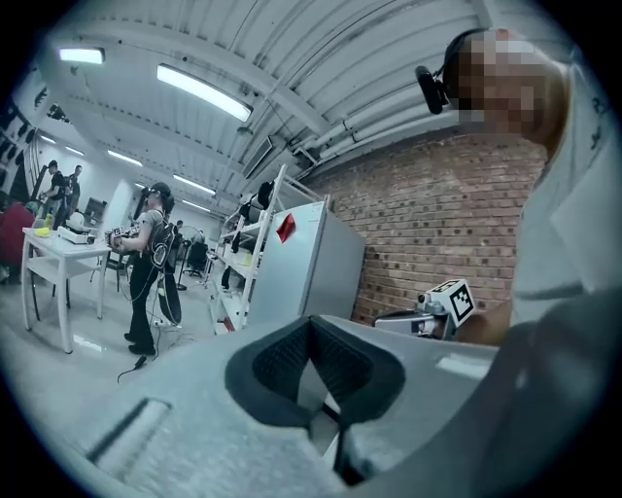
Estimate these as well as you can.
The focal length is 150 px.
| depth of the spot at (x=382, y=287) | 96 cm |
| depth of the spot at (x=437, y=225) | 78 cm |
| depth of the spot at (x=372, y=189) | 125 cm |
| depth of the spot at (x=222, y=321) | 170 cm |
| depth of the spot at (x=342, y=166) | 167 cm |
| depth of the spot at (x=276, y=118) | 154 cm |
